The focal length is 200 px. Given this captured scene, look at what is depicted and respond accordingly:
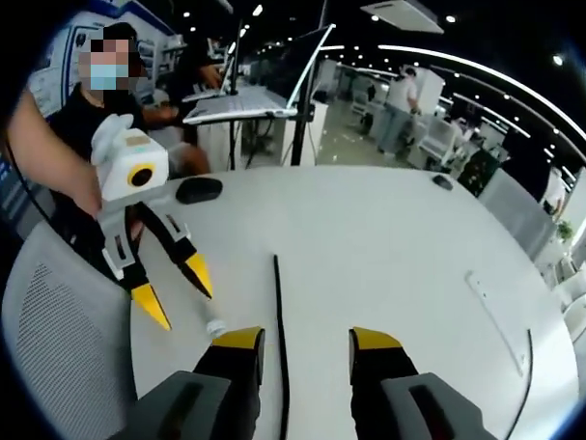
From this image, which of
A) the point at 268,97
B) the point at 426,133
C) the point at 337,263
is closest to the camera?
the point at 337,263

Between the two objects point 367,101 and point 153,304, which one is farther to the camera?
point 367,101

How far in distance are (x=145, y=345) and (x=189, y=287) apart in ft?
0.34

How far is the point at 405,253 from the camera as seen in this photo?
1.109 feet

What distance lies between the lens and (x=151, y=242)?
0.28m

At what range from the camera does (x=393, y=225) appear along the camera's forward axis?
0.40 m

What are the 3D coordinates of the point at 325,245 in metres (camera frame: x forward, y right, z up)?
(0.329, 0.054, -0.042)

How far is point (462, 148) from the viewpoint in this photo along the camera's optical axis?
2.20 meters

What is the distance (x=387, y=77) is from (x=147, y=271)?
5.81 metres

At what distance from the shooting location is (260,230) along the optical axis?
0.34 metres

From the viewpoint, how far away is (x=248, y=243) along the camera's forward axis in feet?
1.02

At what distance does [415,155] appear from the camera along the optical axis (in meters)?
2.62

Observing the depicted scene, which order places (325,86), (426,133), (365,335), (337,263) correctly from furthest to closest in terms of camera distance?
(325,86), (426,133), (337,263), (365,335)

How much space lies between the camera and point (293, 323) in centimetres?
22.2

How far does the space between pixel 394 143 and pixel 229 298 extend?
3.55 meters

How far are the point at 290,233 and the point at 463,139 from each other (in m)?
3.33

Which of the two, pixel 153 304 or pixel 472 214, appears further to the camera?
pixel 472 214

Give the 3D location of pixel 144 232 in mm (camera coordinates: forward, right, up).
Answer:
(295, -266, -17)

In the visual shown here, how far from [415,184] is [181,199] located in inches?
26.59

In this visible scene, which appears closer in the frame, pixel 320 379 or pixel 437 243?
pixel 320 379

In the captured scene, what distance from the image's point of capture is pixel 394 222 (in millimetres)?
407

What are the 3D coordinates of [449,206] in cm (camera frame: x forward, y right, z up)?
(53.2, 51.6, 5.5)

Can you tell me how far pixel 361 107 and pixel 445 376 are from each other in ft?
15.71
